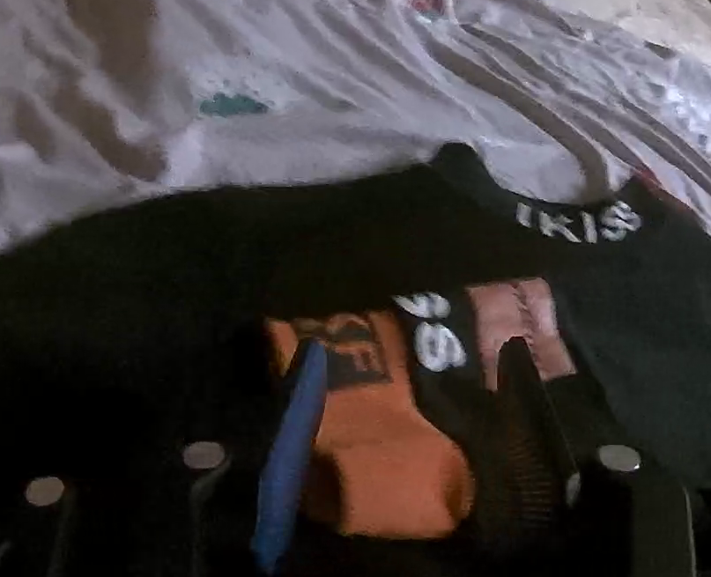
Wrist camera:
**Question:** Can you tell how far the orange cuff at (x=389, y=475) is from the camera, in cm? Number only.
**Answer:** 16.2

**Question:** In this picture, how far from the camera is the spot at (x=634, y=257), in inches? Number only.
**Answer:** 10.5

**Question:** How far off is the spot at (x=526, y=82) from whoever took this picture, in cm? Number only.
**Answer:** 39.0

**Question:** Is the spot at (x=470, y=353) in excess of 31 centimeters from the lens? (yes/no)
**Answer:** No.

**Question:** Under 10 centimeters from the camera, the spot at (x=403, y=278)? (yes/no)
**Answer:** No.

